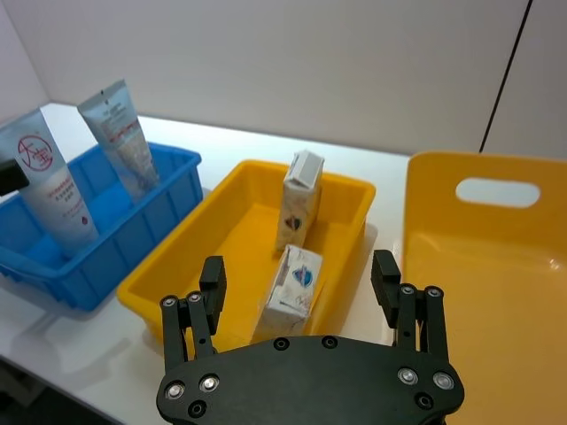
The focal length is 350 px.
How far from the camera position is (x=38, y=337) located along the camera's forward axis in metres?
0.350

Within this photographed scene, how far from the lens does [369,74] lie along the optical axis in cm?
47.6

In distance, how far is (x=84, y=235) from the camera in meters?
0.416

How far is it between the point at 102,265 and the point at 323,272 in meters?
0.236

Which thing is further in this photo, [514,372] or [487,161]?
[487,161]

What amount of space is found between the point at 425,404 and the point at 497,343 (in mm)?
267

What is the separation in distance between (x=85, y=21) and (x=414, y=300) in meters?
0.745

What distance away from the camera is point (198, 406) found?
0.103 meters

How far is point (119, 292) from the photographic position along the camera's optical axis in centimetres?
30.3

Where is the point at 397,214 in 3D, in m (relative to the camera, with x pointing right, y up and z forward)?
(0.146, -0.004, 0.452)

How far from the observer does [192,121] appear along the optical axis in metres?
0.684

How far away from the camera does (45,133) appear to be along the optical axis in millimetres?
352

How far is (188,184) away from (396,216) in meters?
0.276

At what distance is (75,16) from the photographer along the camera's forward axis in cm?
62.9

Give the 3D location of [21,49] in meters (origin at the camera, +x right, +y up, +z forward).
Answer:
(-0.593, 0.366, 0.776)

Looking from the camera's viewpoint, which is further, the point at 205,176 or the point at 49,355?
the point at 205,176

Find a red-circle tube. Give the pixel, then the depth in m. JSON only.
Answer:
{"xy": [44, 176], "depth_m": 0.355}

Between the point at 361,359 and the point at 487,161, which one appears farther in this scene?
the point at 487,161
